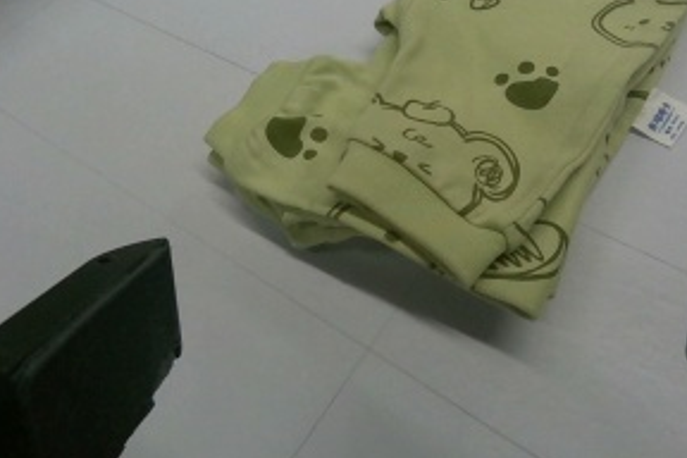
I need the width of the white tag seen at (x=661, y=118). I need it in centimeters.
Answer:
I'd estimate 2.0 cm.
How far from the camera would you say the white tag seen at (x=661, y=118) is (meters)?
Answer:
The depth is 0.240 m.
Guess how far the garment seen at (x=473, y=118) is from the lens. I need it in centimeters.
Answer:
21.8 cm or so.
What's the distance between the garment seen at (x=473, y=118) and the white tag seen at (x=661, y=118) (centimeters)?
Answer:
approx 9.5 cm
